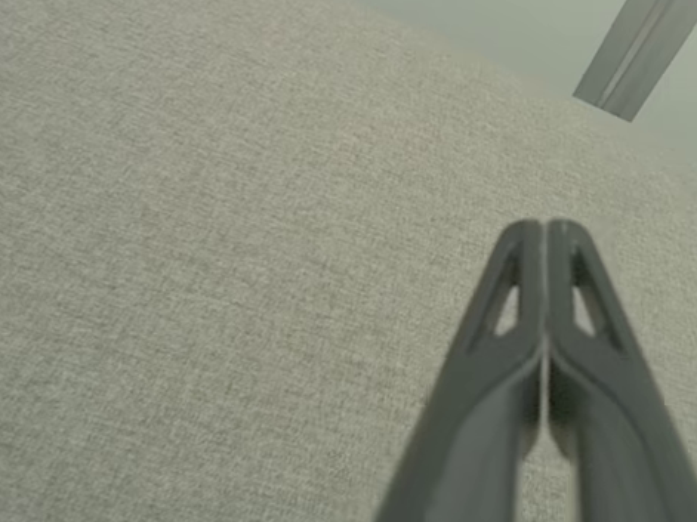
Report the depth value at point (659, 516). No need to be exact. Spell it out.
Six centimetres
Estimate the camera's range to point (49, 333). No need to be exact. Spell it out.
Twenty-three centimetres
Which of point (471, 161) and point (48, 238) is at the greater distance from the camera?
Point (471, 161)
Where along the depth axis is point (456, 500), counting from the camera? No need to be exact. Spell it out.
Seven centimetres
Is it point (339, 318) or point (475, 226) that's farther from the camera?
Point (475, 226)
